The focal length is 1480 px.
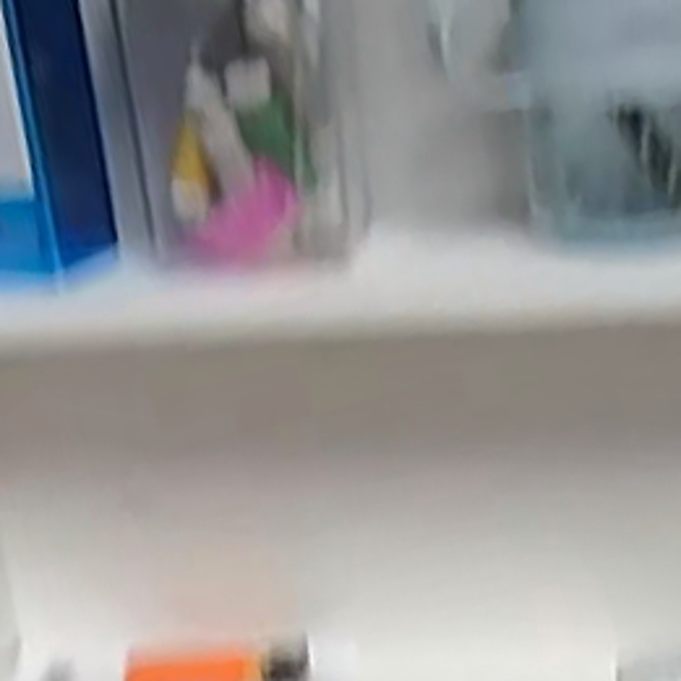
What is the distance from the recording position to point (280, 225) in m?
0.568

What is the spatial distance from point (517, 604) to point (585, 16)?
26.7 centimetres

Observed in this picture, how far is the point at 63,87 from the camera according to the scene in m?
0.589

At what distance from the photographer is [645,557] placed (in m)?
0.655

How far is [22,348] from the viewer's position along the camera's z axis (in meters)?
0.590

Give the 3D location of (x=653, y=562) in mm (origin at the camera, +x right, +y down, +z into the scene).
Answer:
(141, 99, 654)

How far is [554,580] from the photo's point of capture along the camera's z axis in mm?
668

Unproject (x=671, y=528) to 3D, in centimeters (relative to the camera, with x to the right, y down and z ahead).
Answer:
(14.8, 8.4, 65.2)

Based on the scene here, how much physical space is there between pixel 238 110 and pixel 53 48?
0.079m

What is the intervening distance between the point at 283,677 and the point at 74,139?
0.245 meters

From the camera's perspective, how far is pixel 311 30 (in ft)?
1.813

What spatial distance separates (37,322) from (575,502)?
0.251 metres

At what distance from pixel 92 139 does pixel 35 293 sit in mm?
66

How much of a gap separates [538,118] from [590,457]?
6.92 inches

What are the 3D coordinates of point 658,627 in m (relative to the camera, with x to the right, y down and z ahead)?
(0.143, 0.129, 0.651)

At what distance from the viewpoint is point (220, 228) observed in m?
0.582

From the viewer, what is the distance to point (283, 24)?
1.791 ft

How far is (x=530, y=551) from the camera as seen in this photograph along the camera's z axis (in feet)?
2.202
